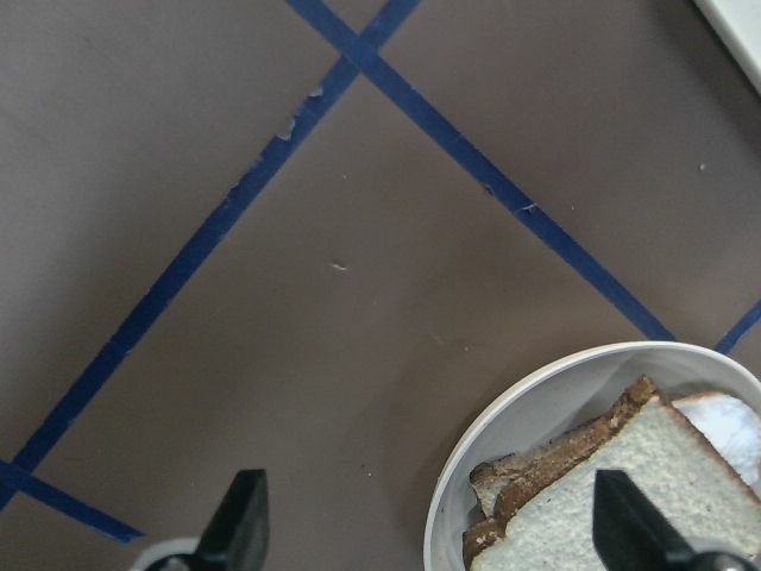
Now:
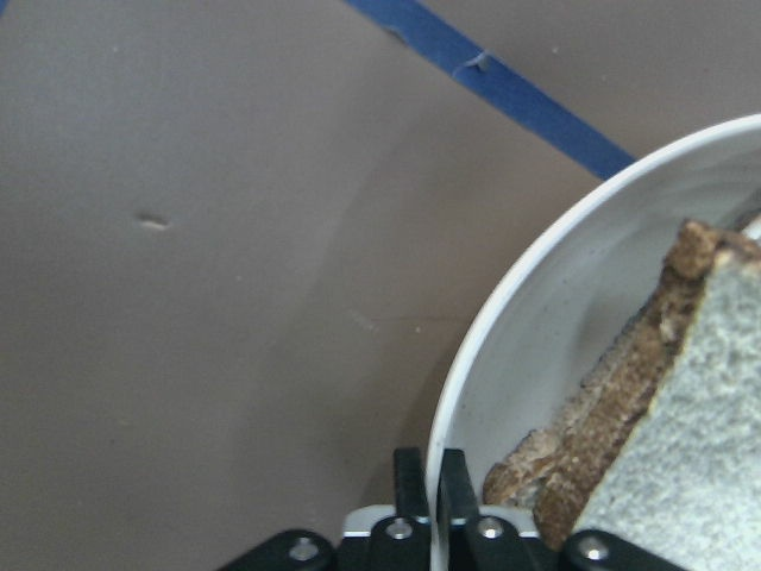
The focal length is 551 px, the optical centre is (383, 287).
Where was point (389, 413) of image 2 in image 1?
[438, 395]
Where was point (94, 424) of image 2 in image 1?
[276, 370]
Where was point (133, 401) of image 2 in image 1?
[301, 361]
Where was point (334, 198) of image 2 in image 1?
[436, 268]
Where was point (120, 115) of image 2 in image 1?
[337, 209]
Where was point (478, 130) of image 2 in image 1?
[522, 244]
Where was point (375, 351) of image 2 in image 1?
[438, 357]
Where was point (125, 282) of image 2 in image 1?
[315, 295]
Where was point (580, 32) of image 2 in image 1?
[589, 200]
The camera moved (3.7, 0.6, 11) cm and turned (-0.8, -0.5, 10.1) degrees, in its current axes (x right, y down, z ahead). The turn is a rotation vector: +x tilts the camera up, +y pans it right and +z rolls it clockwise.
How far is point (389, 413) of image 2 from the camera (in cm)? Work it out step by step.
Match in image 1: (438, 395)
Lens distortion: small
Without the rotation = (438, 395) rotated by (0.8, 0.5, -10.1) degrees = (460, 375)
Disparity in x = 460 - 389 = 71 px
Pixels from centre = 460 - 383 = 77 px
Depth = (focal length * move right - pixels from centre * move ahead) / disparity = (551 * 3.7 - 77 * 11) / 71 = (2038.7 - 847) / 71 = 1191.7 / 71 = 16.8 cm
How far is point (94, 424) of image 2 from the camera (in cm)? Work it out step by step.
Match in image 1: (276, 370)
Lens distortion: small
Without the rotation = (276, 370) rotated by (0.8, 0.5, -10.1) degrees = (297, 379)
Disparity in x = 297 - 94 = 203 px
Pixels from centre = 297 - 383 = -86 px
Depth = (focal length * move right - pixels from centre * move ahead) / disparity = (551 * 3.7 - (-86) * 11) / 203 = (2038.7 - (-946)) / 203 = 2984.7 / 203 = 14.7 cm
